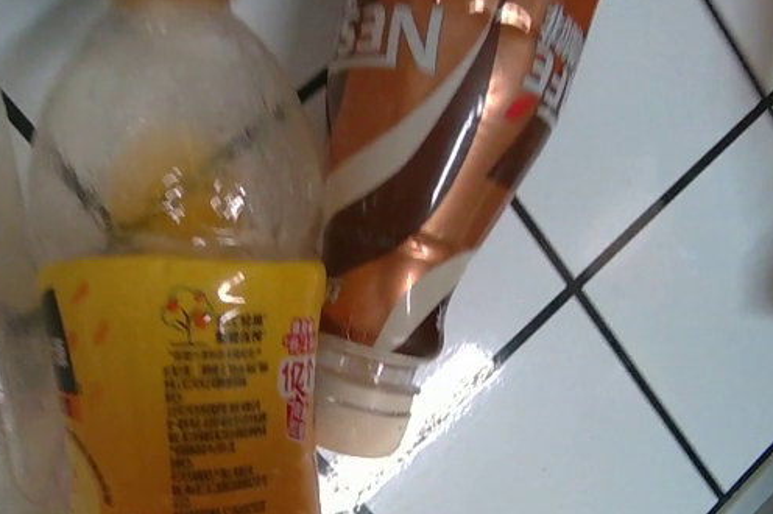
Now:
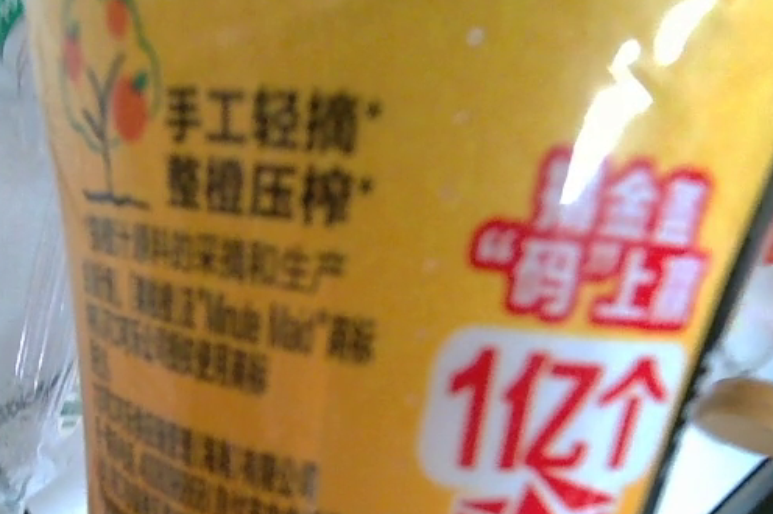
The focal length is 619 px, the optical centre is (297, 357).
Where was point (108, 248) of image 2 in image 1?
moved
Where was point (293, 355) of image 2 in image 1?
moved
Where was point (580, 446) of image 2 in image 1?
moved
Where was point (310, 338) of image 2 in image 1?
moved
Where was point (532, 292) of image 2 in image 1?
moved
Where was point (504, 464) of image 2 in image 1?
moved
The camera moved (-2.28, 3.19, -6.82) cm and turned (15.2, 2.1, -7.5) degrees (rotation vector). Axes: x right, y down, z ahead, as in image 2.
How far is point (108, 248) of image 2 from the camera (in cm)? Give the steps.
Match in image 1: it moved, so can't triangulate
Estimated depth ≈ 5.2 cm
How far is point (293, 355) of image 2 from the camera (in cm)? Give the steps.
Match in image 1: it moved, so can't triangulate
Estimated depth ≈ 4.5 cm
